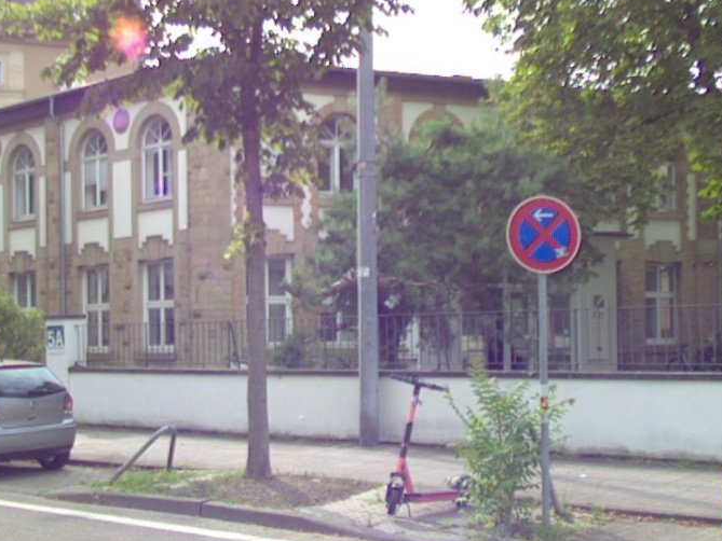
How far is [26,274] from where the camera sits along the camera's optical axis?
29418mm

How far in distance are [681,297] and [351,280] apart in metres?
16.1

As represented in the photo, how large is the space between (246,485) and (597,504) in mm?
3305

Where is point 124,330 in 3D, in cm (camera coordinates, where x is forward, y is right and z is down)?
(2681, -603, 147)

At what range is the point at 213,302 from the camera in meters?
25.1

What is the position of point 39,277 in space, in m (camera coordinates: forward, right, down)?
(28.96, -8.88, 0.17)

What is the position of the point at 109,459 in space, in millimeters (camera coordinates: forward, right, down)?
(14138, -3392, 2472)

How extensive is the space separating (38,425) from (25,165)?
18595 millimetres

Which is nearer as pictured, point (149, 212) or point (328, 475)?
point (328, 475)

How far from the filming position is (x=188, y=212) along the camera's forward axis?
2557 centimetres

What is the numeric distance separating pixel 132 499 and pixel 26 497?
1658 millimetres

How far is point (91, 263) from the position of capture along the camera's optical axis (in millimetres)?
27609

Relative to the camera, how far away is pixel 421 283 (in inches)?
774

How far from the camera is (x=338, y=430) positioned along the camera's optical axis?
15.1 m

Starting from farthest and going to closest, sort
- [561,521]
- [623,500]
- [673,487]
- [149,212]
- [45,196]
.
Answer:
[45,196] > [149,212] > [673,487] > [623,500] > [561,521]

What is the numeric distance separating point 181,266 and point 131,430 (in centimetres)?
857

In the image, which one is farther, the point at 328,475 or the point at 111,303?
the point at 111,303

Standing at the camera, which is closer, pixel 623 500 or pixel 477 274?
pixel 623 500

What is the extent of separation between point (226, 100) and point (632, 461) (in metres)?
6.10

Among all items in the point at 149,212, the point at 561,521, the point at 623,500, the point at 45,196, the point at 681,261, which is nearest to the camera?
the point at 561,521

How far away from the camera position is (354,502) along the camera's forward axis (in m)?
10.2

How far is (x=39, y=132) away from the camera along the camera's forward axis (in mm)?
29215

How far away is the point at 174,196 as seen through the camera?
25.9m
